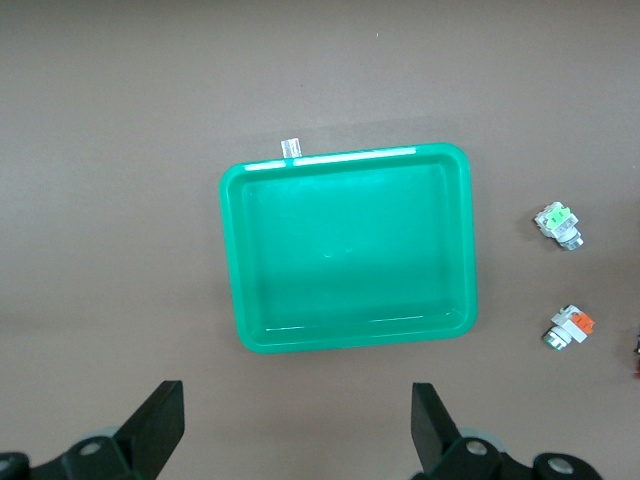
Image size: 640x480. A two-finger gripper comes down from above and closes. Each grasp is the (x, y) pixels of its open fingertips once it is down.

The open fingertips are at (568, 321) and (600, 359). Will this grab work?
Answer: No

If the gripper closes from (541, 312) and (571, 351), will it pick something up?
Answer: Yes

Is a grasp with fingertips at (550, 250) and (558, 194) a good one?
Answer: Yes

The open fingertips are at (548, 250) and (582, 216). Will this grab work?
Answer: Yes

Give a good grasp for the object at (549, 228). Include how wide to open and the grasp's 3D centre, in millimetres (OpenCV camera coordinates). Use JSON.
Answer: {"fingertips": [[539, 243], [575, 212]], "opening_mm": 62, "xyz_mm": [324, -23, 531]}

